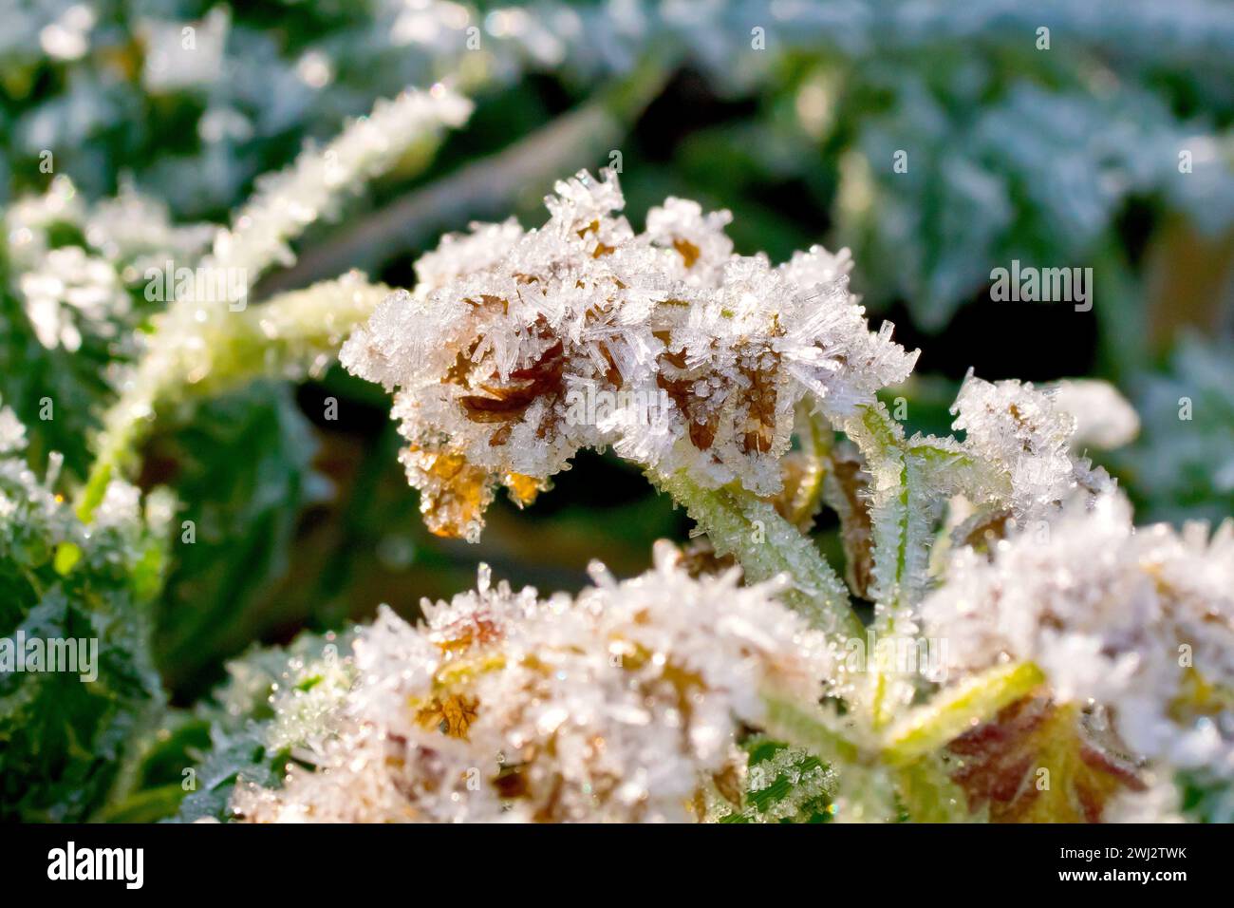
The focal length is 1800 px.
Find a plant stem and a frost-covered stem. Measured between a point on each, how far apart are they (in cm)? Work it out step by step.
Plant stem: at (768, 550), depth ≈ 8.4 cm
Frost-covered stem: at (259, 254), depth ≈ 11.1 cm
Difference in the image plane ≈ 3.4 cm
Depth difference = 11.1 - 8.4 = 2.7 cm
Straight-line distance = √(difference in the image plane² + depth difference²) = √(3.4² + 2.7²) = 4.3 cm
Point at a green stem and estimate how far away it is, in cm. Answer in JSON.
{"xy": [227, 364], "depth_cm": 10.6}
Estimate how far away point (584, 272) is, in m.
0.083
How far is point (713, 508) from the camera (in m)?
0.084
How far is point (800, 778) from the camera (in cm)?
8.4
